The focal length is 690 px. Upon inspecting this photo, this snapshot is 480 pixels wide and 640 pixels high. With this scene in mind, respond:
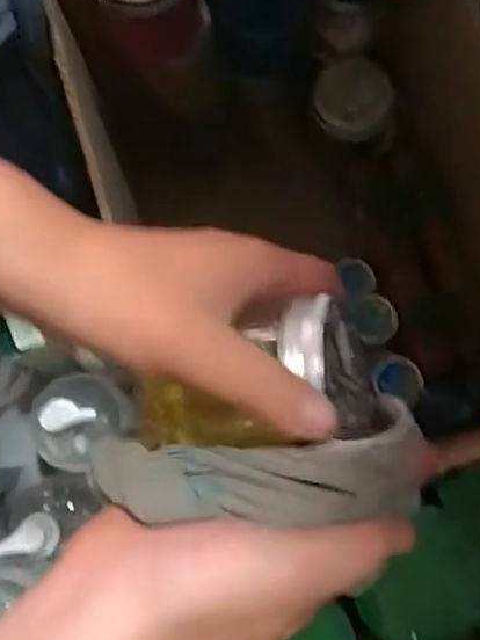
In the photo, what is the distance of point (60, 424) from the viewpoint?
1.747 ft

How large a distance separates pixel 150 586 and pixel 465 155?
0.453 metres

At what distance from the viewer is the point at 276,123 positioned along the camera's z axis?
23.08 inches

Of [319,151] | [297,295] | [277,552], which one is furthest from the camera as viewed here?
[319,151]

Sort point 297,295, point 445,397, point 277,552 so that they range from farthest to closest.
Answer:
point 445,397
point 297,295
point 277,552

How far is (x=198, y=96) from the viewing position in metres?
0.569

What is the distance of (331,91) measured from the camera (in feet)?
1.842

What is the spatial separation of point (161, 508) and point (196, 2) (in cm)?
39.6

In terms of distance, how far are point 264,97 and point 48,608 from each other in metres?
0.449

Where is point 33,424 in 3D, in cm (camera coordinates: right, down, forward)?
(-19.4, 9.8, 66.3)

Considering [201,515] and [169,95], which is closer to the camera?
[201,515]

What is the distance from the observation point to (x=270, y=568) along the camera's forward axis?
22.3cm

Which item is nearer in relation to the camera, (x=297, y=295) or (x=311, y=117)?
(x=297, y=295)

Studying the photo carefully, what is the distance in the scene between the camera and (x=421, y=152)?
578 mm

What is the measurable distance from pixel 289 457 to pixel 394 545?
52mm

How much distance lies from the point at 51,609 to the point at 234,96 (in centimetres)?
44.5

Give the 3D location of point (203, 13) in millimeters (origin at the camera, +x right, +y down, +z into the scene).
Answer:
(-27, -230, 509)

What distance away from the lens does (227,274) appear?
258mm

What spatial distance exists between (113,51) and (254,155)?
0.486 ft

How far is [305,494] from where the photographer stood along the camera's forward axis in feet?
0.774

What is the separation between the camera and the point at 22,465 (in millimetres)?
646

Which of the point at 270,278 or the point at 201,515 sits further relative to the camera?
the point at 270,278

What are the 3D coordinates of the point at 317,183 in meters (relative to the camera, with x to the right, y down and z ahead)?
(0.069, -0.122, 0.614)
